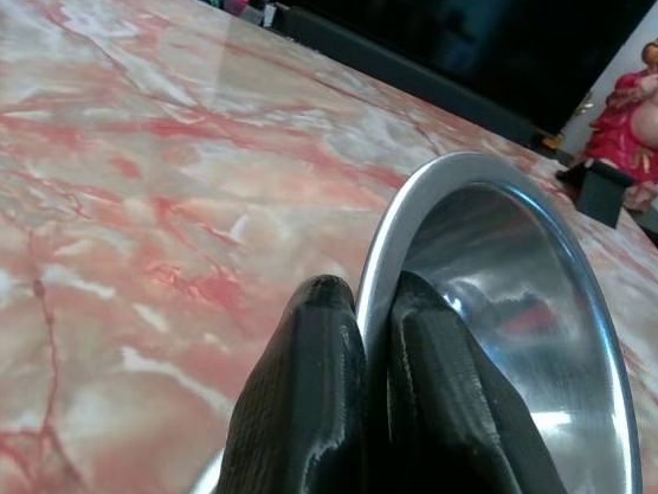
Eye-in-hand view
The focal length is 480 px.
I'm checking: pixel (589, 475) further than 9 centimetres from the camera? yes
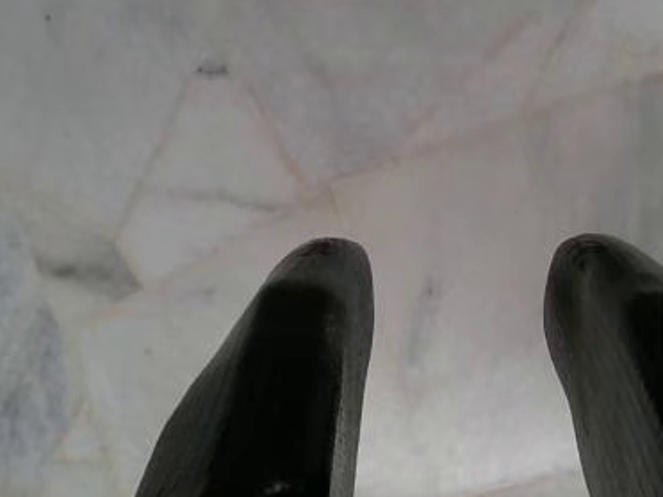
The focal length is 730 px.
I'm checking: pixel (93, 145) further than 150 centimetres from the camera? no
